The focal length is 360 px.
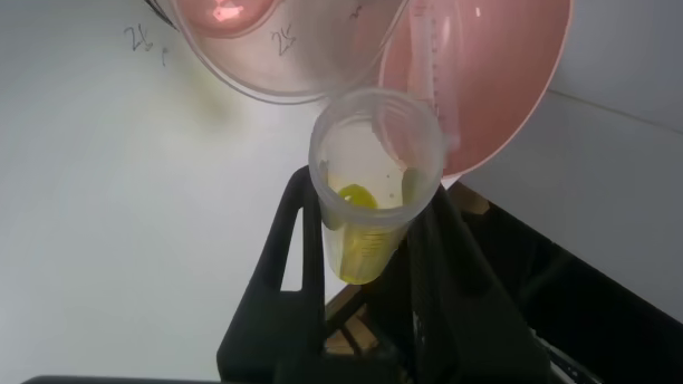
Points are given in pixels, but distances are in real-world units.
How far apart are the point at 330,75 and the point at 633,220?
43.1cm

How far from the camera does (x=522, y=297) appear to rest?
2.951ft

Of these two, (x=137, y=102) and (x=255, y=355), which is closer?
(x=255, y=355)

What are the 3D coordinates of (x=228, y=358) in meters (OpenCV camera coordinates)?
(-0.022, 0.032, 0.068)

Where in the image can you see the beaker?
[280,40]

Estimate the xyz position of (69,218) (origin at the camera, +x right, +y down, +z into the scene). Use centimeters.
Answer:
(-15.8, 1.5, 20.6)

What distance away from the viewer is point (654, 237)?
0.436m

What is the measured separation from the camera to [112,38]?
0.575ft

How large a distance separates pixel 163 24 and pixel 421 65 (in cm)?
17.2

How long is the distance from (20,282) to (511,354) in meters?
0.265

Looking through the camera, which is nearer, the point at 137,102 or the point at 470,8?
the point at 137,102

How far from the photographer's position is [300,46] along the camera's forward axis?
22.8 centimetres

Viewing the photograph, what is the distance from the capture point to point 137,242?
236 mm

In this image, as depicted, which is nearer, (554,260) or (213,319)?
(213,319)

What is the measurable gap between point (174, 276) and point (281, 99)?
0.497 feet

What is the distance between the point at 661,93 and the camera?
30.4cm

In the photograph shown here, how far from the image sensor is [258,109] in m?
0.234

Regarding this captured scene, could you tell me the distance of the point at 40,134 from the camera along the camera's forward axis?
7.03 inches
